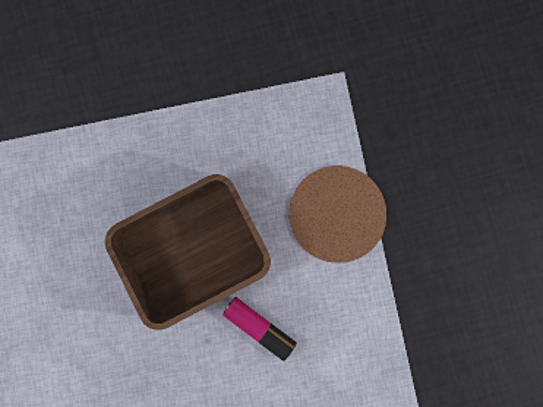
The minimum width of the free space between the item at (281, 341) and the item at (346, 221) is 7.2 centimeters.
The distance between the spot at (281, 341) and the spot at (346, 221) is 12.5 centimeters.
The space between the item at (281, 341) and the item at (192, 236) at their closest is 0.8 centimeters.
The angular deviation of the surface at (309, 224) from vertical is 90 degrees.
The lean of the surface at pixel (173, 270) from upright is 90 degrees.
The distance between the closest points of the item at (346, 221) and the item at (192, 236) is 2.9 centimeters.
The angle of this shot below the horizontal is 88 degrees.
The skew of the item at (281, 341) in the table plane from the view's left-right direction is 36 degrees.
